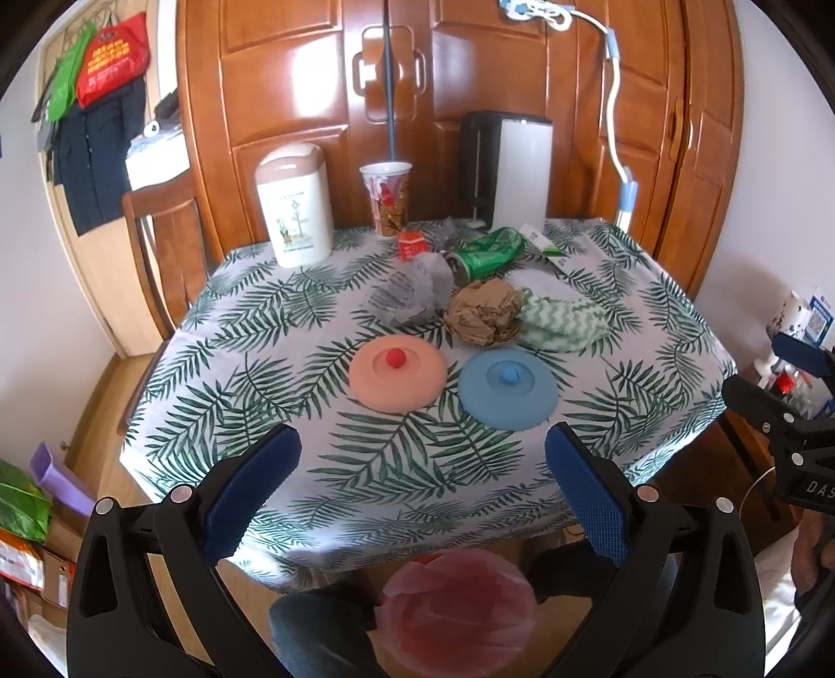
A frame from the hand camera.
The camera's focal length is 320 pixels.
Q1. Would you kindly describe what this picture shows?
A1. A gripper is in front of a table with a leaf-patterned cloth, which holds various containers, round lids and crumpled items, with wooden cabinets behind it.

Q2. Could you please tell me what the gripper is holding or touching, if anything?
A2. Nothing

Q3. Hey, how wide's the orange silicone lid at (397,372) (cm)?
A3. 9.5

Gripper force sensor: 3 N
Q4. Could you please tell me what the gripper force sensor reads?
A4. 3 N

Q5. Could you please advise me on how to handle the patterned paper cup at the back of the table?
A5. Grip it gently around the sides so that it doesn't get crushed or tip over.

